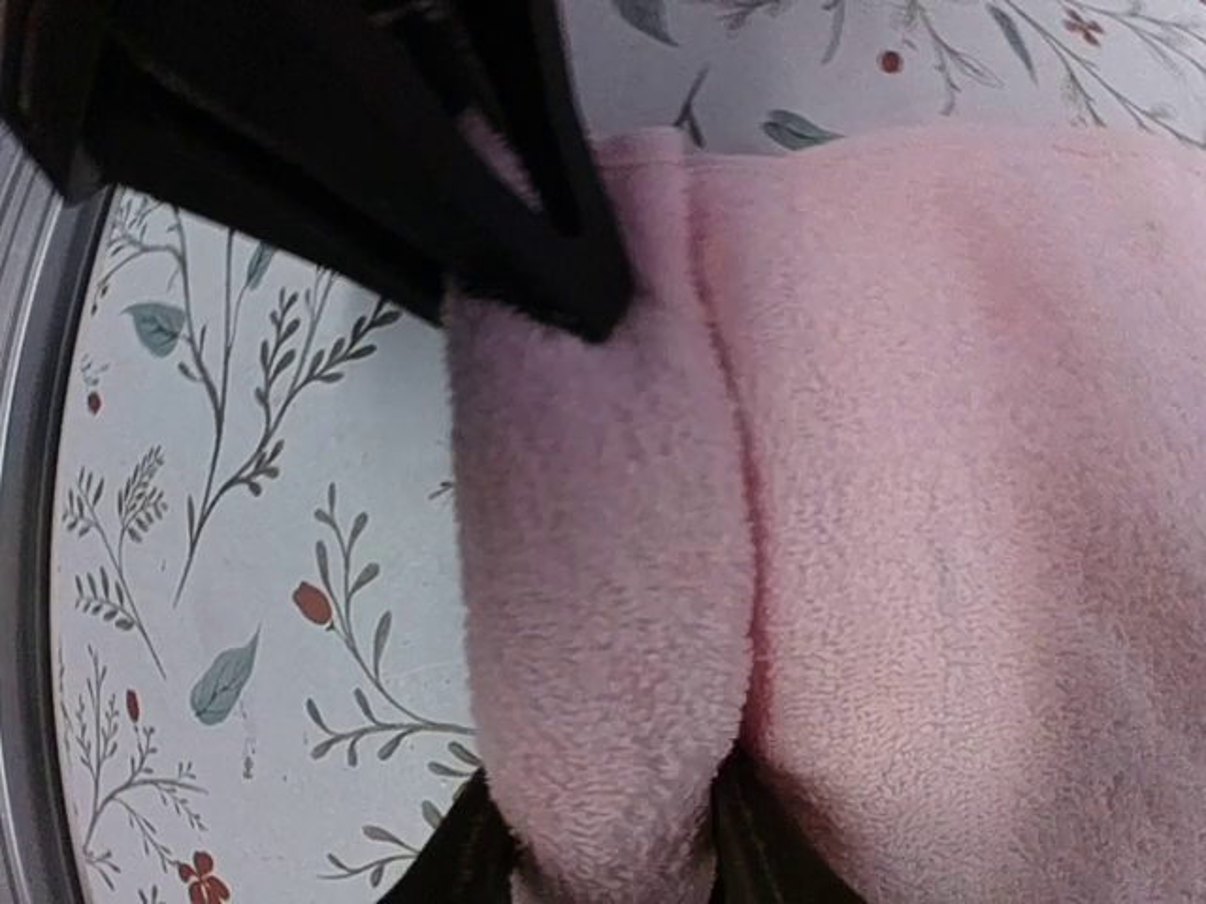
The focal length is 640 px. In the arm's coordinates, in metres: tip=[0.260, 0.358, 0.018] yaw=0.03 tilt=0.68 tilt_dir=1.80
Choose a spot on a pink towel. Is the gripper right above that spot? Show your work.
Pink towel: pixel (860, 513)
Where the gripper would land: (614, 775)
Gap right in the image ≈ 0.039 m
Gap up in the image ≈ 0.040 m
Image right, in the arm's axes = (cos(yaw), sin(yaw)) = (cos(0.03), sin(0.03)) = (1.000, 0.030)
Image up, in the arm's axes = (-sin(yaw), cos(yaw)) = (-0.030, 1.000)
Move = gap right × image right + gap up × image up = 0.039 × (1.000, 0.030) + 0.040 × (-0.030, 1.000) = (0.038, 0.041) m
New position = tip + move = (0.260, 0.358) + (0.038, 0.041) = (0.298, 0.399) m
Distance to move = √(0.038² + 0.041²) = 0.056 m
Lined up (within 0.02 m)? 0.056 ≥ 0.02, so no
